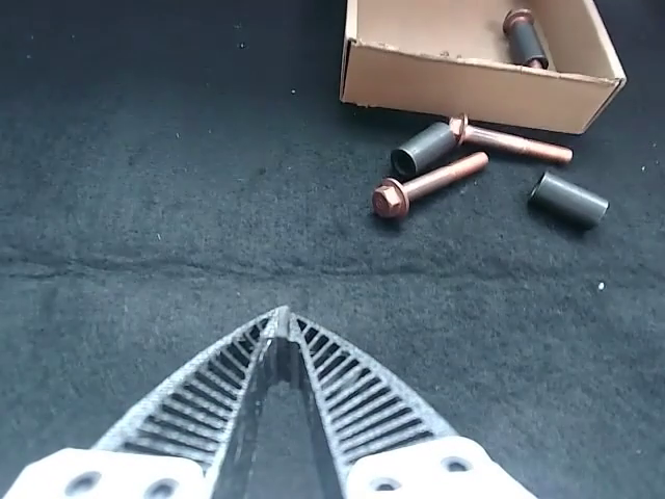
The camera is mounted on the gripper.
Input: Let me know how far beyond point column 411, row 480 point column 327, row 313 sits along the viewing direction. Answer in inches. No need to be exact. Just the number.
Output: 5
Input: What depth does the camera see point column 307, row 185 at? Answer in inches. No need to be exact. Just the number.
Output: 9
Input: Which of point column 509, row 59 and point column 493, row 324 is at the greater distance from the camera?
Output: point column 509, row 59
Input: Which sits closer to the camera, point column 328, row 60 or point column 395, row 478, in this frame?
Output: point column 395, row 478
